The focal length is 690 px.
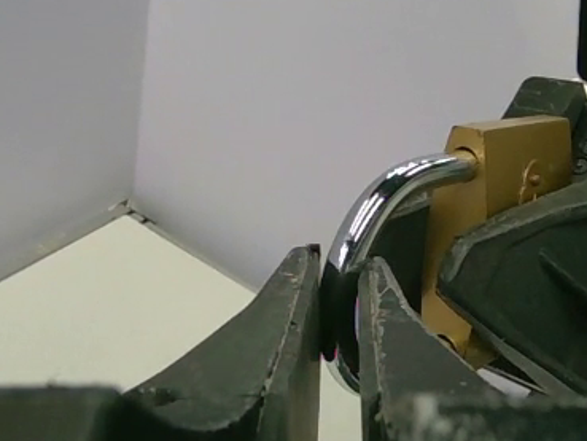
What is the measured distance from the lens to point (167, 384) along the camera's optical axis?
0.081 metres

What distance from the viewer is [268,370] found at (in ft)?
0.279

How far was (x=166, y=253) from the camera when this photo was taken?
1.011 meters

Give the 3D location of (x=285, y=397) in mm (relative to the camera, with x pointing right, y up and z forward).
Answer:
(-1, -19, 76)

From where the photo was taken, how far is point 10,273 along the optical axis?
93.7 centimetres

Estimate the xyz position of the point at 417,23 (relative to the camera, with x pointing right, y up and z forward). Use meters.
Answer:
(0.140, 0.221, 0.752)

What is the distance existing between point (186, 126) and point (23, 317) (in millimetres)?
337

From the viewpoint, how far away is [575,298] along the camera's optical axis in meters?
0.171

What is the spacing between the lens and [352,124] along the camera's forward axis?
0.857 metres

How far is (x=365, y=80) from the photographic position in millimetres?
821

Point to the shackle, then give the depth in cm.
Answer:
[388,196], 14.3 cm

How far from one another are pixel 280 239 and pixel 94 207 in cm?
29.6

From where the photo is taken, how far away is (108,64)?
95.9 centimetres

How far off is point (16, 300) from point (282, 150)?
0.381m

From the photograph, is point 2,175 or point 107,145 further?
point 107,145

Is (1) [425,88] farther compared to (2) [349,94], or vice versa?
(2) [349,94]

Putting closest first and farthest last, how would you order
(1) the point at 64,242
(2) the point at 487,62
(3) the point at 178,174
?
1. (2) the point at 487,62
2. (1) the point at 64,242
3. (3) the point at 178,174

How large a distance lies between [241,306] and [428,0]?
1.539ft
